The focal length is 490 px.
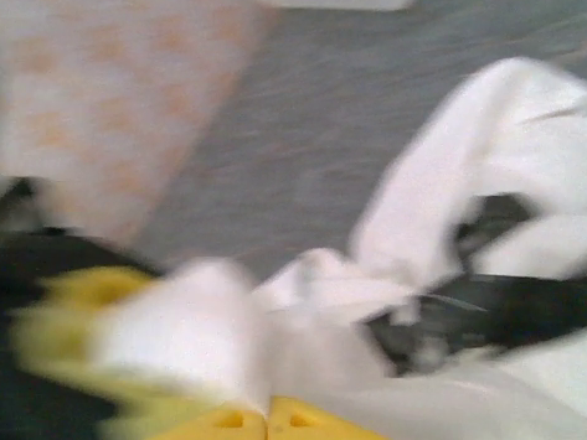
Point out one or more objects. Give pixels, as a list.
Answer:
- t-shirt (302, 317)

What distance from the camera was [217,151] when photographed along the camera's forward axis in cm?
63.6

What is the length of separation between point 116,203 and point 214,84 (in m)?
0.241

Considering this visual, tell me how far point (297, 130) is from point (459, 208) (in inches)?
9.72

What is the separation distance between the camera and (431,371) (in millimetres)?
246

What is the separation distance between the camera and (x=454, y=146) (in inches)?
14.67

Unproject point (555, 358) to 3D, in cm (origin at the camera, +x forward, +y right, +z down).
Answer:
(21.7, 11.6, 6.2)

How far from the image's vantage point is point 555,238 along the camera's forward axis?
248 mm

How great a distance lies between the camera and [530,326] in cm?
24.2

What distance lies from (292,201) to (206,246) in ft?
0.403

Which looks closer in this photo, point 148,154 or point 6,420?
point 6,420

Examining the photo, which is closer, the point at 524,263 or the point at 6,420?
the point at 6,420

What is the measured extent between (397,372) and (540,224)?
106mm

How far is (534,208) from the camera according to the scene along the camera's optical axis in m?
0.295

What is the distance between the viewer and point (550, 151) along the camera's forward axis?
31.6 cm

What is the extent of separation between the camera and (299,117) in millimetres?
560

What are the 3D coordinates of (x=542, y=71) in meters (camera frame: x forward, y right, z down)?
(0.366, 0.182, -0.109)

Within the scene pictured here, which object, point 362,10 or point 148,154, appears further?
point 148,154
